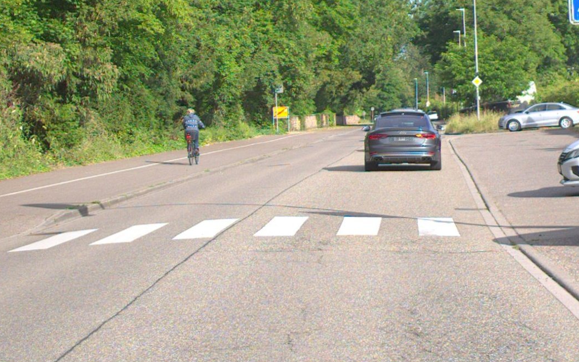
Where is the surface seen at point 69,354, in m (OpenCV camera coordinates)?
(-1.47, 1.15, 12.62)

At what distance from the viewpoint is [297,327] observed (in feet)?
44.8

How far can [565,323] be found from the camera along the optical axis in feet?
45.0

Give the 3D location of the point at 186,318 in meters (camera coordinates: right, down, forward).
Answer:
(-0.79, 1.04, 14.43)

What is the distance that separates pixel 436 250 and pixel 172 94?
56.3m

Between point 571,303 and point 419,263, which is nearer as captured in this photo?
point 571,303

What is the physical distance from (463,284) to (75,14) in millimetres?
41454

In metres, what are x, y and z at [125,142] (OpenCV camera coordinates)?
(-5.46, -1.26, 62.90)

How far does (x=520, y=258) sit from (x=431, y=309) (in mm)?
5644

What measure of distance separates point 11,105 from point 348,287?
33.3m

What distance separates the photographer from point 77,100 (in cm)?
6073

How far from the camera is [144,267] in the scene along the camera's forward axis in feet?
65.5

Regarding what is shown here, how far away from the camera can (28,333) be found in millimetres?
14113

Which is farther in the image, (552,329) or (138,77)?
(138,77)

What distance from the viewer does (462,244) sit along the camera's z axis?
22524mm

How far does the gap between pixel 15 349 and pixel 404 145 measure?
101 ft

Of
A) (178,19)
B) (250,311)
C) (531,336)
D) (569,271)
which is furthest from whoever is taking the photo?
(178,19)

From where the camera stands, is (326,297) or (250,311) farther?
(326,297)

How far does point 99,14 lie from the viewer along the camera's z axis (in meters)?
57.0

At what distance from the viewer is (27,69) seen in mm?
52335

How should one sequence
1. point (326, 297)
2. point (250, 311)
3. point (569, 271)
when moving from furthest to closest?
point (569, 271), point (326, 297), point (250, 311)

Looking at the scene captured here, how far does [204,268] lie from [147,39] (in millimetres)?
49824

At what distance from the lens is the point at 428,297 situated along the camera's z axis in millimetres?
15886
